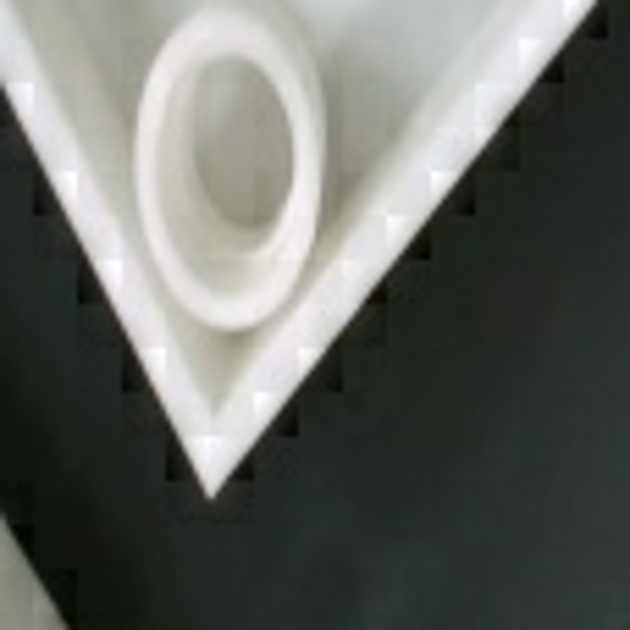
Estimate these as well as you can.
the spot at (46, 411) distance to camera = 196 millimeters
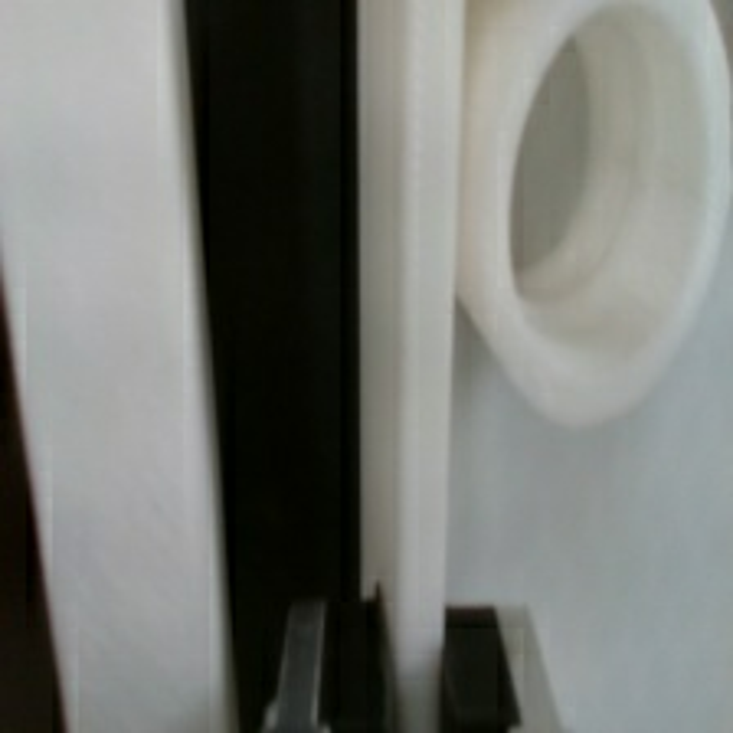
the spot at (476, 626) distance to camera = 99 millimeters
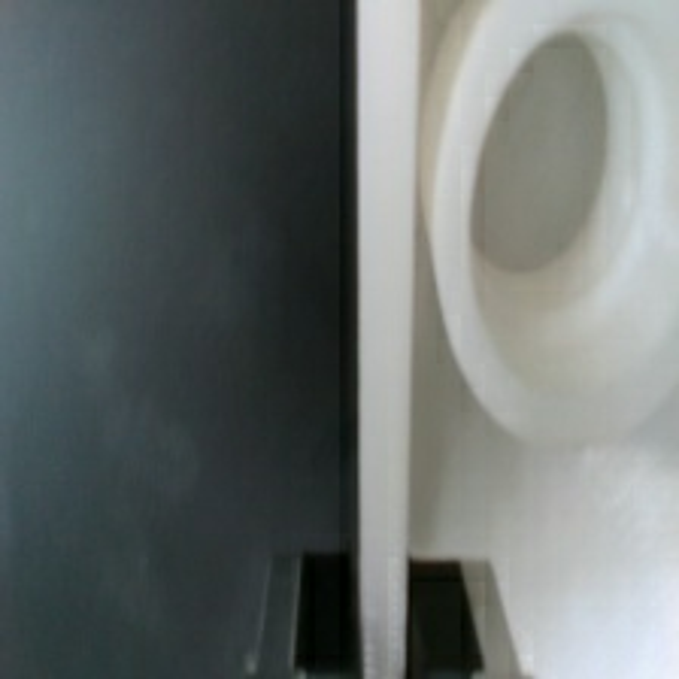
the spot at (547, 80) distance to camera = 97 millimeters
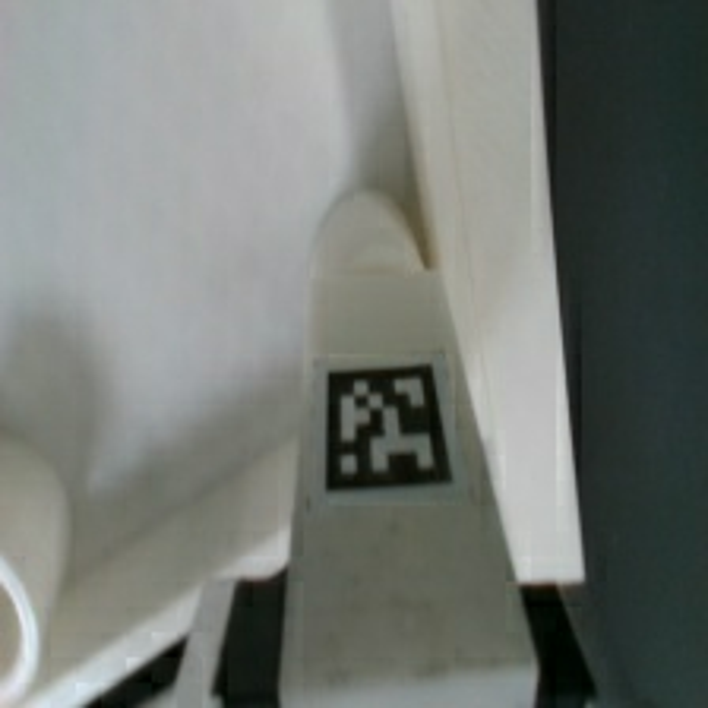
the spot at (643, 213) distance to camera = 160 millimeters
